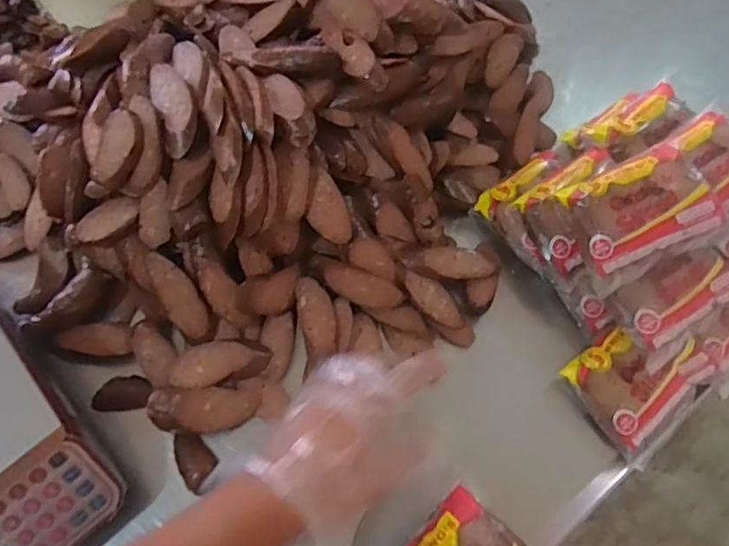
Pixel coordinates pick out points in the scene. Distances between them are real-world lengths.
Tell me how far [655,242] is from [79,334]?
582 millimetres

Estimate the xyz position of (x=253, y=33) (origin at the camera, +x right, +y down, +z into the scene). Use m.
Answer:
(-0.127, -0.275, 0.670)

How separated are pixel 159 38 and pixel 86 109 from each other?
4.31 inches

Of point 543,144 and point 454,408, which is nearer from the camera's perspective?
point 454,408

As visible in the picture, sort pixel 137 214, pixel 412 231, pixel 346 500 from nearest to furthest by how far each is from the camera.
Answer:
pixel 346 500
pixel 137 214
pixel 412 231

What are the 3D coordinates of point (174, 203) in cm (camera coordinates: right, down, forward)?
(-18.9, -7.1, 59.5)

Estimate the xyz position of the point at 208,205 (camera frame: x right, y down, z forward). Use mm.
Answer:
(-156, -69, 598)

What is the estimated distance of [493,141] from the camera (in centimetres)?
74.8

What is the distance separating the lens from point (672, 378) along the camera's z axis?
2.030 ft

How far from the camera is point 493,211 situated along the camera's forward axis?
0.691 meters

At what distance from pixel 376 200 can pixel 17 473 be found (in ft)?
1.356

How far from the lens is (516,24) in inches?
30.22

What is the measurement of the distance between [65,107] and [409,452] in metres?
0.495

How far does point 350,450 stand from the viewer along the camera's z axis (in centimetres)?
47.8

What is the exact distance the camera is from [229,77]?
599 mm

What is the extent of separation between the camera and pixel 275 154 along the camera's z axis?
0.599 metres

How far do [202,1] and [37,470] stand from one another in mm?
525

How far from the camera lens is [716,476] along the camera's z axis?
1385mm

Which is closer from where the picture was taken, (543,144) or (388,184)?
(388,184)

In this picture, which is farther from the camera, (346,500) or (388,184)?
(388,184)

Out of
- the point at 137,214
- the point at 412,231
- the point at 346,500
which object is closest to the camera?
the point at 346,500

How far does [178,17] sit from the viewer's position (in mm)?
673

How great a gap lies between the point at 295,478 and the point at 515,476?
0.240 m
